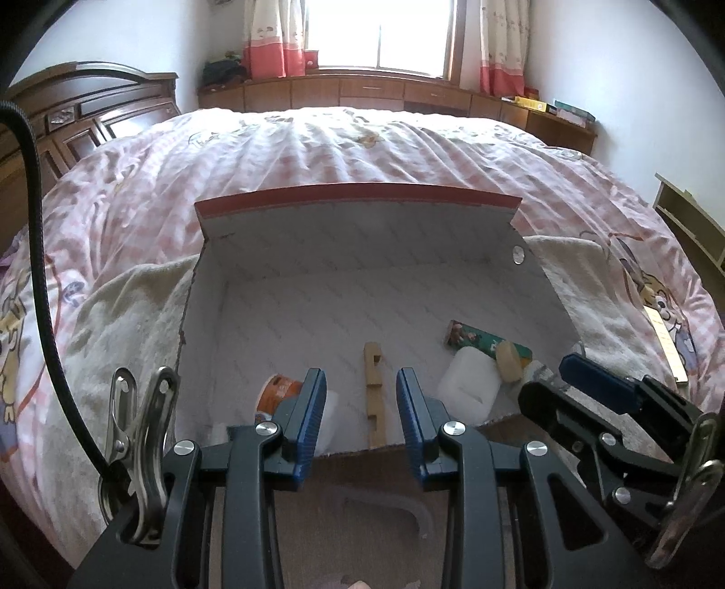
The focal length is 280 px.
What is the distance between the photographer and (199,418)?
14.7 centimetres

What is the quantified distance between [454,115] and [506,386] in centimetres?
251.1

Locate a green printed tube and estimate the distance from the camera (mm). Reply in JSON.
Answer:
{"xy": [480, 340], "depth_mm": 207}

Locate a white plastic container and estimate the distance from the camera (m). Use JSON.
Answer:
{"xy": [469, 385], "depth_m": 0.176}

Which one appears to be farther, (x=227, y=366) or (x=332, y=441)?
(x=227, y=366)

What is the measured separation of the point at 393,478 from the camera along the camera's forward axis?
6.15 inches

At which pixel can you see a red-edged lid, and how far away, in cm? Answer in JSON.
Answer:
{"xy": [362, 281], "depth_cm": 25.1}

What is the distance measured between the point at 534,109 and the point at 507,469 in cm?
259.4

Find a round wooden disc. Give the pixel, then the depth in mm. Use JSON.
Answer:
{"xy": [508, 359], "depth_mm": 176}

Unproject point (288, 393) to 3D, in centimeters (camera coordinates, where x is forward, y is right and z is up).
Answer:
(14.6, -4.2, -5.0)

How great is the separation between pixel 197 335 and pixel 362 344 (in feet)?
0.407

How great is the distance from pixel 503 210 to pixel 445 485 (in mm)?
230

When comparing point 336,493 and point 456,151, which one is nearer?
point 336,493

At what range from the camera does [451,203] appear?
21.1 cm

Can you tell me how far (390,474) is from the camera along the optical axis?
6.22 inches

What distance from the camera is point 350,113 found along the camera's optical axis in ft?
3.126

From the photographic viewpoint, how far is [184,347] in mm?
148

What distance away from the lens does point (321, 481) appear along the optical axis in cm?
15.2

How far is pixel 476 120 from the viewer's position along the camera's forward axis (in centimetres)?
115.7

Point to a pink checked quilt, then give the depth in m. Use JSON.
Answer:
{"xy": [362, 150], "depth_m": 0.416}

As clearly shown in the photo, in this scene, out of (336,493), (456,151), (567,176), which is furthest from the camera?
(567,176)

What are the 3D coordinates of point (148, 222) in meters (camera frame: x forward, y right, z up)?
(0.300, -0.308, 0.118)

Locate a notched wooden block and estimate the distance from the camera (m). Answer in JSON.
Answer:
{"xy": [374, 394], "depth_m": 0.183}
